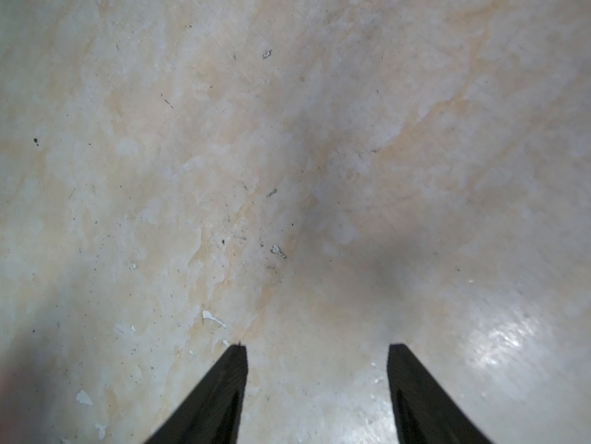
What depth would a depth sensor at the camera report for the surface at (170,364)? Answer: 18.1 centimeters
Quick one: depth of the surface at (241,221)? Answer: 16.4 centimeters
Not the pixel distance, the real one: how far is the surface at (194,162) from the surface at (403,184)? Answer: 14.1 centimeters
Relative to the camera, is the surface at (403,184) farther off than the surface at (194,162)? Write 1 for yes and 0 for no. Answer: 0
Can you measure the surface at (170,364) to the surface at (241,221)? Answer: 11.0 centimeters
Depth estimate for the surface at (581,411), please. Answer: 10.1 centimeters
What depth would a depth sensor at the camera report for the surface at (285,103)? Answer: 15.6 centimeters
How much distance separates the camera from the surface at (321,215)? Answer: 14.5 centimeters
